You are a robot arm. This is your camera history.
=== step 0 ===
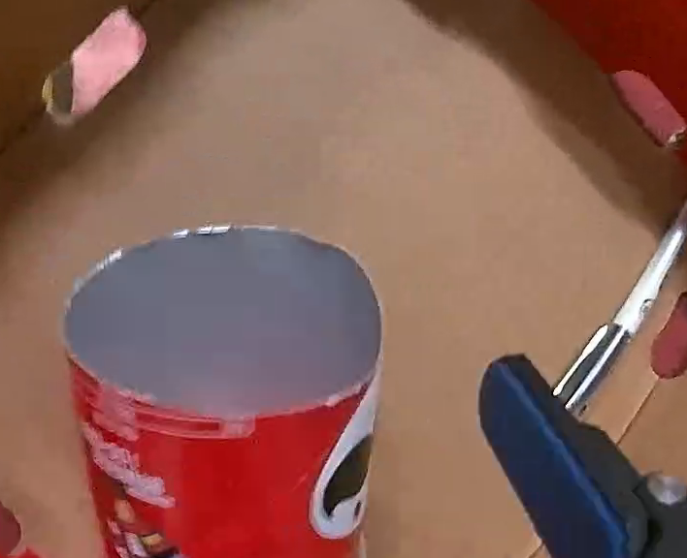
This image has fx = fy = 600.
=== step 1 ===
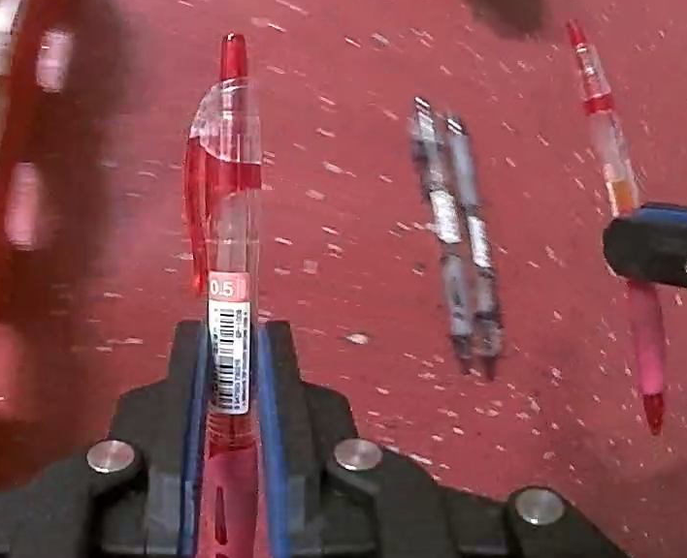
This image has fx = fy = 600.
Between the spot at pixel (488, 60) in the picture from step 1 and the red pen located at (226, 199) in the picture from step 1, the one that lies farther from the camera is the spot at pixel (488, 60) in the picture from step 1.
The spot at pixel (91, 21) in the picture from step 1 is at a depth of 0.260 metres.
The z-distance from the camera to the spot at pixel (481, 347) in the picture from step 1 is 0.302 metres.
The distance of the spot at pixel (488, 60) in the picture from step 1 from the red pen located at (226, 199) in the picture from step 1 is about 0.271 metres.
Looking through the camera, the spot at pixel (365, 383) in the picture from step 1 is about 0.283 metres away.
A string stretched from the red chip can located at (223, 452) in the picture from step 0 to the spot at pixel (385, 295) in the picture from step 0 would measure 0.104 metres.
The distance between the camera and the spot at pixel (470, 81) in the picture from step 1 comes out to 0.328 metres.
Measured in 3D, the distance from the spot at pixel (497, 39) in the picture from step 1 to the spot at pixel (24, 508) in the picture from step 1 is 0.353 metres.
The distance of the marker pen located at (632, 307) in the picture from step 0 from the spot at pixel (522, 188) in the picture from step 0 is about 0.063 metres.
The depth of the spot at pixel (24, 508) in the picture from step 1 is 0.072 metres.
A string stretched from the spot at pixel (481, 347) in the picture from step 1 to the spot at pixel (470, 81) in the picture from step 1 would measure 0.150 metres.
